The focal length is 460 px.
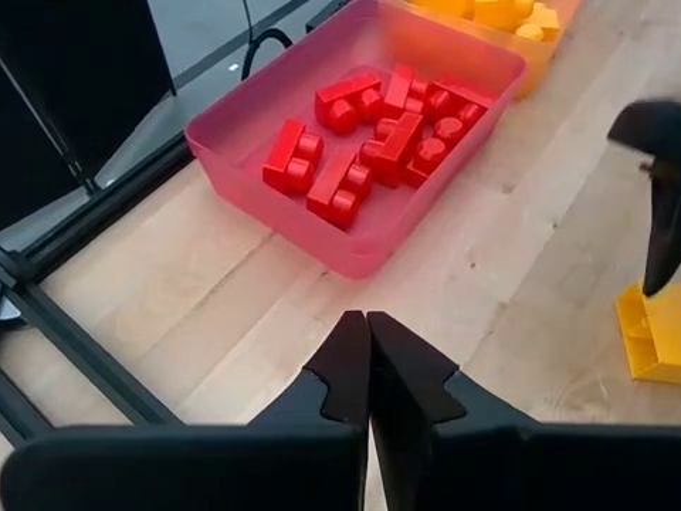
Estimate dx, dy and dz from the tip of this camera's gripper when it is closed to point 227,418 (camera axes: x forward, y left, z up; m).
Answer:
(0.198, 0.082, -0.091)

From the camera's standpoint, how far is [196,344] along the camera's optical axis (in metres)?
0.337

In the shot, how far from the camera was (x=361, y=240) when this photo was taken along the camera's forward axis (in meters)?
0.327

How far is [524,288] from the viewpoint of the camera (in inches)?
14.40

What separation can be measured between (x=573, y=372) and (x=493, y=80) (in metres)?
0.273

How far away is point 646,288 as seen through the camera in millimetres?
292

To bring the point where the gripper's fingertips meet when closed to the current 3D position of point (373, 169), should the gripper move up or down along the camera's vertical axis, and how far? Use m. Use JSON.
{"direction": "up", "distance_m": 0.095}

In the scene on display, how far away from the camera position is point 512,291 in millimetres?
364

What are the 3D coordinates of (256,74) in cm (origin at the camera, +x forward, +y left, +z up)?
(41.0, 7.6, 16.2)

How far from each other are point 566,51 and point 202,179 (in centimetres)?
43.5

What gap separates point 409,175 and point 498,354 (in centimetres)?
16.6

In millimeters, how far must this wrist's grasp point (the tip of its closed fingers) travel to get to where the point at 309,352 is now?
232

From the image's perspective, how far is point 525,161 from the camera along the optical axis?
0.440 metres

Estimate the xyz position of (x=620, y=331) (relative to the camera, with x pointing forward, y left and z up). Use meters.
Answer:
(0.347, -0.208, -0.056)

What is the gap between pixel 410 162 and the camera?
40.8 centimetres

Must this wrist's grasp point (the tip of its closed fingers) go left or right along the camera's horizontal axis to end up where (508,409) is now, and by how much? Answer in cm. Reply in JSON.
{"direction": "right", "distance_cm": 1.8}

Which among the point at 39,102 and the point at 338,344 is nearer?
the point at 338,344

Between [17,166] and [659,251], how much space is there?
1.575 meters

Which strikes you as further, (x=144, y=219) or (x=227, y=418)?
(x=144, y=219)

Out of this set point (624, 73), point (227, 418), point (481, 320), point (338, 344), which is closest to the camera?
point (338, 344)

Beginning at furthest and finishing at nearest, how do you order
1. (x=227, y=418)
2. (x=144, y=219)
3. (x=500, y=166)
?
(x=500, y=166) → (x=144, y=219) → (x=227, y=418)

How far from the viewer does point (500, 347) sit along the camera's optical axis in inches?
13.33

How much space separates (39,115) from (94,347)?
4.135 ft

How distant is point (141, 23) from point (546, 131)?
5.142 ft

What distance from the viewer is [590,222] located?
0.401 meters

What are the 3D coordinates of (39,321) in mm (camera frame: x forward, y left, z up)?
(325, 222, -49)

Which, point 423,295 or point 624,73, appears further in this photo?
point 624,73
